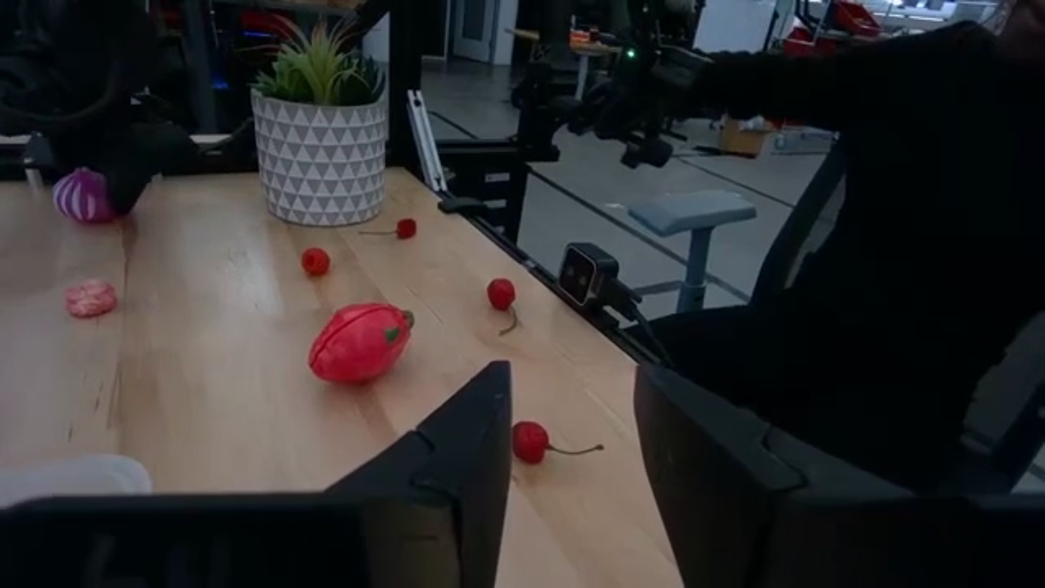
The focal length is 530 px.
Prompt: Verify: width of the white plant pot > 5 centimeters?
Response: yes

